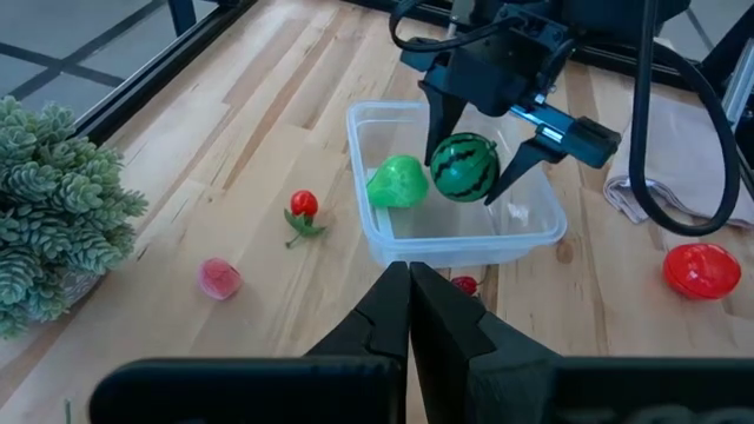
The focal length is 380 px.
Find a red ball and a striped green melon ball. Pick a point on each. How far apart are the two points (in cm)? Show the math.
Red ball: at (700, 266), depth ≈ 34.5 cm
Striped green melon ball: at (464, 165), depth ≈ 31.2 cm
Gap in the image plane ≈ 24.0 cm
Depth gap = 34.5 − 31.2 = 3.3 cm
Straight-line distance = √(gap in the image plane² + depth gap²) = √(24.0² + 3.3²) = 24.2 cm
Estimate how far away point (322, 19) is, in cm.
59.2
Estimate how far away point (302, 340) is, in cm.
28.6
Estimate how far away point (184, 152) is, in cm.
38.3
